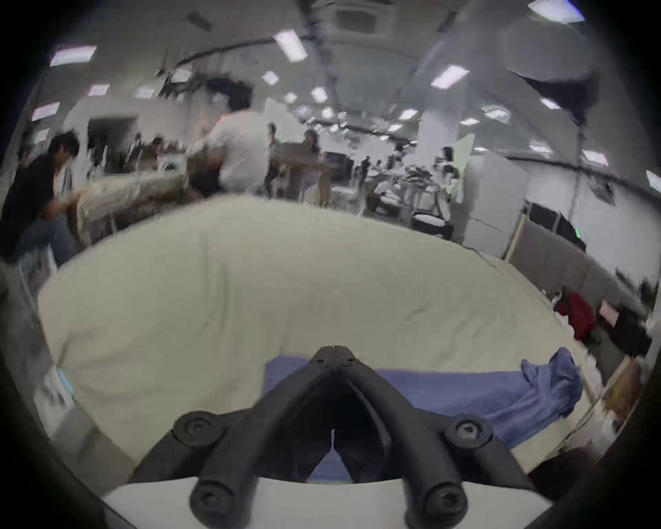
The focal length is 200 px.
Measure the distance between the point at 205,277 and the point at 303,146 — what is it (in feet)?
6.69

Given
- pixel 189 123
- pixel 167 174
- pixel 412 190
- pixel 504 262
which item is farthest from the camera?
pixel 189 123

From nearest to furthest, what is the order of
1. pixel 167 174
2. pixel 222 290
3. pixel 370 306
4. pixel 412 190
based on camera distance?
pixel 222 290, pixel 370 306, pixel 167 174, pixel 412 190

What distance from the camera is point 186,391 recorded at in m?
0.15

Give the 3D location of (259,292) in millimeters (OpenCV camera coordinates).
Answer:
(-132, 51, 345)

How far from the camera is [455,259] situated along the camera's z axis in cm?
76.5

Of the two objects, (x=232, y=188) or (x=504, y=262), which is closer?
(x=504, y=262)

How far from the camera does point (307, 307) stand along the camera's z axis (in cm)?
33.7

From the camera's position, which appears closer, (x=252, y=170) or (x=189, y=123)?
(x=252, y=170)

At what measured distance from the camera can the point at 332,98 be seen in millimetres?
5959

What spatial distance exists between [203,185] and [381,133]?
726.5cm

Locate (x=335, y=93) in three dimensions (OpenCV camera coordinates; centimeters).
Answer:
(16.2, -678.5, 582.8)

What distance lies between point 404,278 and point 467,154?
373.2 centimetres

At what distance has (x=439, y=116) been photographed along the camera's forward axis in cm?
406.3

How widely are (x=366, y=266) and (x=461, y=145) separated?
13.492 ft

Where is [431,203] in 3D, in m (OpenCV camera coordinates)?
(1.952, -1.195, 3.378)

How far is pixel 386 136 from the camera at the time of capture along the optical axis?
620.3 cm

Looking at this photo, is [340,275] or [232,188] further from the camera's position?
[232,188]

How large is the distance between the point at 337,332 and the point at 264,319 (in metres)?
0.12

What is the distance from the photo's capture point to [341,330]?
0.31m

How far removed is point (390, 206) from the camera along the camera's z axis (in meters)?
3.49

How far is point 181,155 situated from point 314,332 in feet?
8.40

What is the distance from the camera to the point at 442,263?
26.62 inches
